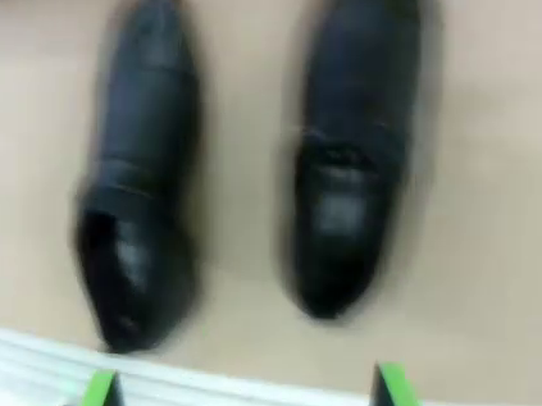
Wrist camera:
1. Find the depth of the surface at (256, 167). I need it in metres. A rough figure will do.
About 0.35 m.
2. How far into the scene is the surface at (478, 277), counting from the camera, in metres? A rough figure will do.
About 0.33 m.
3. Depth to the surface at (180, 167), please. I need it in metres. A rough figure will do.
About 0.32 m.
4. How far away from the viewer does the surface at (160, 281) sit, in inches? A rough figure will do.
About 12 in.
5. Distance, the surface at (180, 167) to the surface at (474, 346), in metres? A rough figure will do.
About 0.27 m.
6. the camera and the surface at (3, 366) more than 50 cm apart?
Yes.
